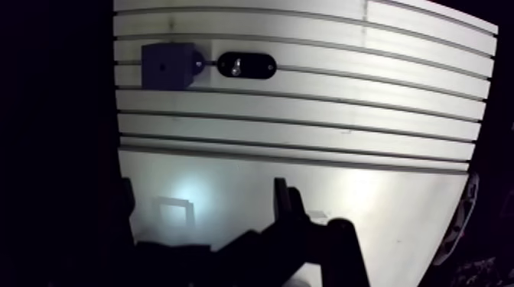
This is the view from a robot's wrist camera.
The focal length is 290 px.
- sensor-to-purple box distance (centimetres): 44.4
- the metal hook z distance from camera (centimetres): 46.6
